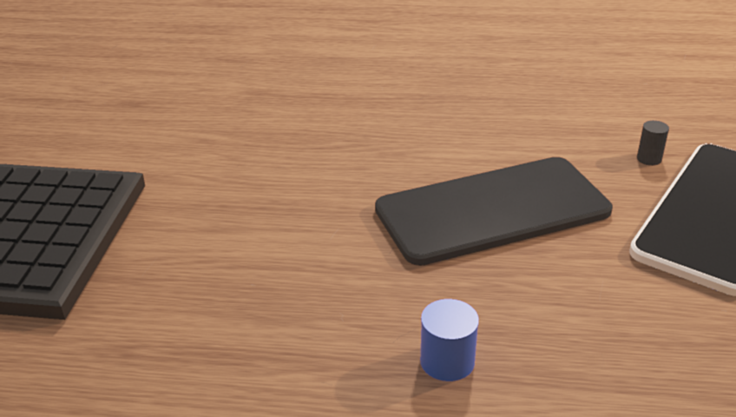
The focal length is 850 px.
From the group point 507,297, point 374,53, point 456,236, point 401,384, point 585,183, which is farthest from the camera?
point 374,53

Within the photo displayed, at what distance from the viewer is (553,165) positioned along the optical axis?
574mm

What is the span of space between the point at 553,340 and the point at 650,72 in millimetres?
331

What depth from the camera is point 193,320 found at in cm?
47.0

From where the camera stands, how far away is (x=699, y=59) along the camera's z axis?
715 mm

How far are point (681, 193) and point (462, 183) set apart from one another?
0.140 metres

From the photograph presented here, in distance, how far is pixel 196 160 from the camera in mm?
601

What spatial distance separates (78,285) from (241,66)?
0.291m

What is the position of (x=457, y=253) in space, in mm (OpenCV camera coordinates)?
(53, 27, 507)

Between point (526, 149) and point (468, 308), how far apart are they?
8.16 inches

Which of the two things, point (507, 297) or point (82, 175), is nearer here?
point (507, 297)

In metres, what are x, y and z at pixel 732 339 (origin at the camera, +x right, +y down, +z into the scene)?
(0.193, 0.069, 0.452)

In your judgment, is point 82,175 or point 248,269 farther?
point 82,175

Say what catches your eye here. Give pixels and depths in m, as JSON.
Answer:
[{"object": "cylinder", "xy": [449, 340], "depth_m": 0.414}, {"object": "phone", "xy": [489, 209], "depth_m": 0.535}, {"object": "cap", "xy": [653, 142], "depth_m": 0.577}]

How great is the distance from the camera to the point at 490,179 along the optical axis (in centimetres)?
56.2

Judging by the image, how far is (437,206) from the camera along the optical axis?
53.8 cm

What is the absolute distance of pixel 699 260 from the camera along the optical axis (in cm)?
49.2

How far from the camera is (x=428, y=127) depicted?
2.075 ft
